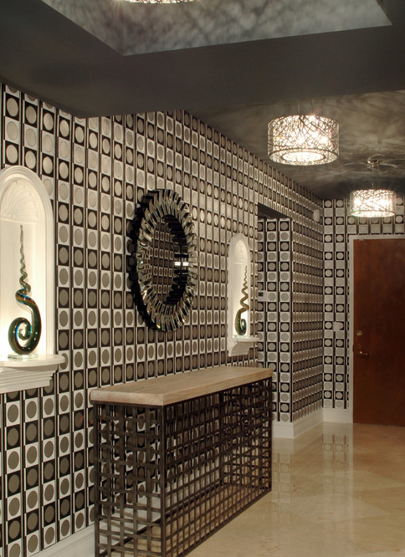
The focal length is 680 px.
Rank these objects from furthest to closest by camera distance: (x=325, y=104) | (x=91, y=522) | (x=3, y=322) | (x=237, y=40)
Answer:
(x=325, y=104), (x=91, y=522), (x=3, y=322), (x=237, y=40)

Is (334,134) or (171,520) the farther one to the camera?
(334,134)

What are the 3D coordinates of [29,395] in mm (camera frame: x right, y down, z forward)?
(-892, 600, 3572)

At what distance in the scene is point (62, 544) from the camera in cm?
381

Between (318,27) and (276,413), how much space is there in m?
5.65

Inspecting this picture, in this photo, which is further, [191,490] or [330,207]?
[330,207]

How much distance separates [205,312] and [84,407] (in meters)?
1.73

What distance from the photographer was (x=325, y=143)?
4609 millimetres

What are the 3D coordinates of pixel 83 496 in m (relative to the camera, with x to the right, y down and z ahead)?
(-0.68, 1.25, 4.01)

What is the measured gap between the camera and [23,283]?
349 centimetres

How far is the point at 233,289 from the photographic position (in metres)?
6.12

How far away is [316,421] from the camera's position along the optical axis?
8.65 metres

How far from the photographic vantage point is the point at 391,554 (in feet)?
13.8

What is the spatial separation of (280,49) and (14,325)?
1.85 meters

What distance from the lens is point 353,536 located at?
4.53 metres

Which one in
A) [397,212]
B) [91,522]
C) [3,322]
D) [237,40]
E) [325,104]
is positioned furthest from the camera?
[397,212]

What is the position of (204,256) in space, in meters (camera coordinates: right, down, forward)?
(0.02, -0.18, 5.45)

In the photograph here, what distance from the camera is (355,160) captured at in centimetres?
678

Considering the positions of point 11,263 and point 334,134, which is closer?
point 11,263

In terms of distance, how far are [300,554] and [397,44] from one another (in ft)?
9.76

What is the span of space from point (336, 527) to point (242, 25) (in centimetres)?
340

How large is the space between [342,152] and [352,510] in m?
3.21

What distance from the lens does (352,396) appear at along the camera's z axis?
8861mm
